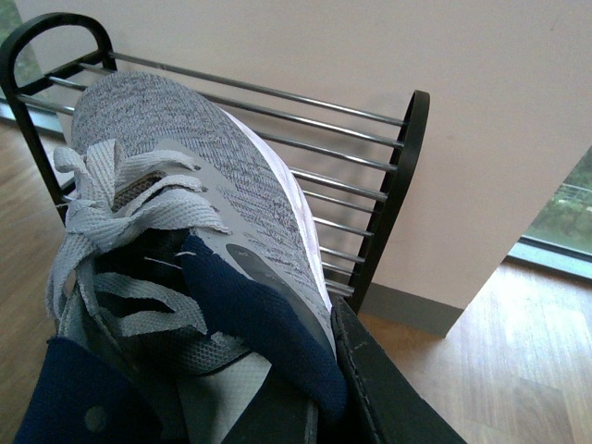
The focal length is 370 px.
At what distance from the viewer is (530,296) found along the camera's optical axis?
103.0 cm

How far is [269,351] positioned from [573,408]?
1.006m

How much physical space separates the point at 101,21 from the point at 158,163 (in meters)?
0.546

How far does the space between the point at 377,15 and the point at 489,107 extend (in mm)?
185

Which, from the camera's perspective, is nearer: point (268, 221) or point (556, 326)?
point (268, 221)

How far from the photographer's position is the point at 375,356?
7.4cm

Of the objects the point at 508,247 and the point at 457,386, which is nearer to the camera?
the point at 508,247

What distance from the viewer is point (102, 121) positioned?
157 millimetres

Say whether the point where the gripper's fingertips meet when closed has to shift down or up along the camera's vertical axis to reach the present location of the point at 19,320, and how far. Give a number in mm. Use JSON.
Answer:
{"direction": "down", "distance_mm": 184}

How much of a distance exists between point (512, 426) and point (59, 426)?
0.898 m

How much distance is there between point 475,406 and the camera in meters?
0.765

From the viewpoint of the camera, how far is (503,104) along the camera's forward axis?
46.4 cm

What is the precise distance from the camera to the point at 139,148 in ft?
0.438

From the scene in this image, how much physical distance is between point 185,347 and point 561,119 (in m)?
0.532

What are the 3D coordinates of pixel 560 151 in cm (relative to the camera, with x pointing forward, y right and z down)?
(48.2, 34.9, -10.0)

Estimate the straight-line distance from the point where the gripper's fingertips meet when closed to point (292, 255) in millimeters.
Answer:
19

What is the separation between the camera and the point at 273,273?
0.292ft

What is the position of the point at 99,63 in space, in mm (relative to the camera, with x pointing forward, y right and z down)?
(509, -275, -228)

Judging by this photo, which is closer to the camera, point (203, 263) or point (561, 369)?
point (203, 263)

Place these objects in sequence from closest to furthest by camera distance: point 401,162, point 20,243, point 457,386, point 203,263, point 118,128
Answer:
point 203,263 → point 118,128 → point 401,162 → point 457,386 → point 20,243

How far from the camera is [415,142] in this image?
0.355 metres

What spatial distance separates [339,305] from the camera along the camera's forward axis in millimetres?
90

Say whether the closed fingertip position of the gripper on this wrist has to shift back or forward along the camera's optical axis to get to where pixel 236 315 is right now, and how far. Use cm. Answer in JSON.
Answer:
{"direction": "back", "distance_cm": 2.2}

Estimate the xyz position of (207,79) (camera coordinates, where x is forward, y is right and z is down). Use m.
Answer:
(0.504, -0.122, -0.203)

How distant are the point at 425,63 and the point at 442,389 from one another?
664 millimetres

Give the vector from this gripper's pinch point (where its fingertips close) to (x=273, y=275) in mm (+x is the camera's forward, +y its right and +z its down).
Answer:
(-13, -13, -11)

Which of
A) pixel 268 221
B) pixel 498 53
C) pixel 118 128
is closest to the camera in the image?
pixel 268 221
